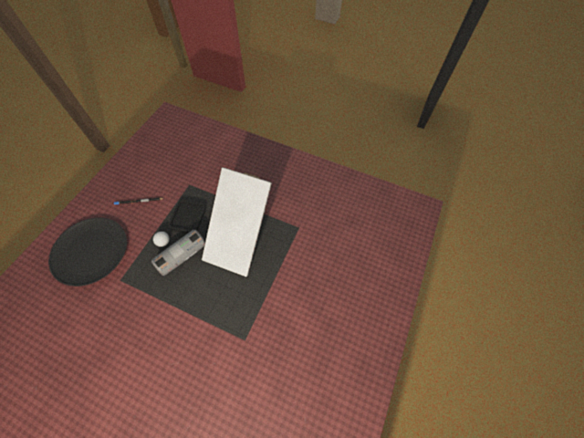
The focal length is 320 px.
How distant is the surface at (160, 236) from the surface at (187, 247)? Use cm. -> 9
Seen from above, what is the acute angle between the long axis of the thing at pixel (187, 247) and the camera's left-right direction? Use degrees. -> 43
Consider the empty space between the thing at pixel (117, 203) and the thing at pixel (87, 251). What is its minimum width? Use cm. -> 5
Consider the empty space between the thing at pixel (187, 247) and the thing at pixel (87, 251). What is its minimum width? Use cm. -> 9
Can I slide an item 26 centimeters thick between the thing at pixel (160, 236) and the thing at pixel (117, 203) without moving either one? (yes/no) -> no
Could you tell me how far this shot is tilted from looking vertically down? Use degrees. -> 29
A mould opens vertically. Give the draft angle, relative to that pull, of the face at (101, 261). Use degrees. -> 90
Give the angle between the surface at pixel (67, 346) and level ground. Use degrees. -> 0
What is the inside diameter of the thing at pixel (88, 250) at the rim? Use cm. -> 19
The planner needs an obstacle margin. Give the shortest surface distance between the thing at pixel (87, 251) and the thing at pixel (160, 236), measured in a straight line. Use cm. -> 7
